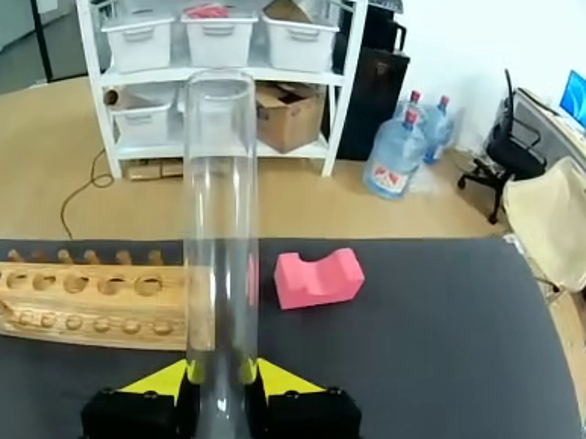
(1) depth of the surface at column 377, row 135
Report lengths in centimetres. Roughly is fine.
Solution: 162 centimetres.
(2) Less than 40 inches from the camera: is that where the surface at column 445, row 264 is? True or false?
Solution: True.
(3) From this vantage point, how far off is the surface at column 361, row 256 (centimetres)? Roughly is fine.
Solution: 38 centimetres.
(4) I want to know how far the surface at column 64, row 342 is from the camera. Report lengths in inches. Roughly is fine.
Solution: 9 inches.
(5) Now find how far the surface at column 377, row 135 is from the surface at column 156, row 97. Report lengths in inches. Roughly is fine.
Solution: 45 inches.
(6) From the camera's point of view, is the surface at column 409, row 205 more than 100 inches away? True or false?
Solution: False.
